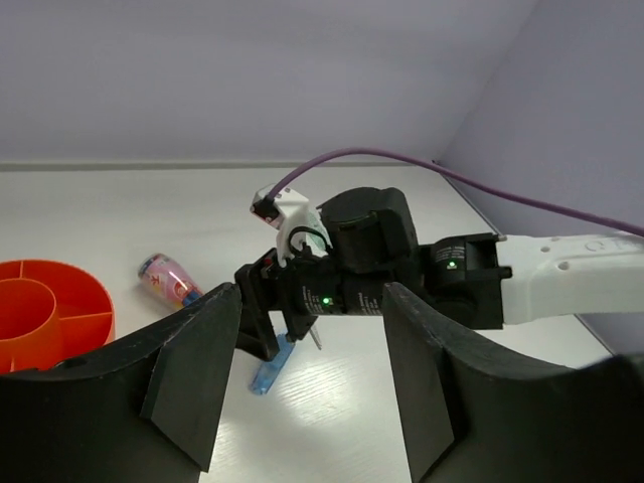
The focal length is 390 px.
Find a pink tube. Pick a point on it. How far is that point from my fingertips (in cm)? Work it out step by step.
Where the fingertips would meet: pixel (309, 290), depth ≈ 14.9 cm
Pink tube: pixel (172, 283), depth ≈ 47.1 cm
Forward = object depth − fingertip depth = 47.1 − 14.9 = 32.2 cm
Right of the fingertips ≈ -17.7 cm
Down from the fingertips ≈ 2.7 cm
Total distance = √(forward² + right² + down²) = √(32.2² + (-17.7)² + 2.7²) = 36.8 cm
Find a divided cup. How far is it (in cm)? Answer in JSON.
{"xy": [40, 313], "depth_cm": 34.7}
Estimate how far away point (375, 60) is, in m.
0.752
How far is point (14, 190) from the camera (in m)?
0.536
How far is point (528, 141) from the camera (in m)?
0.865
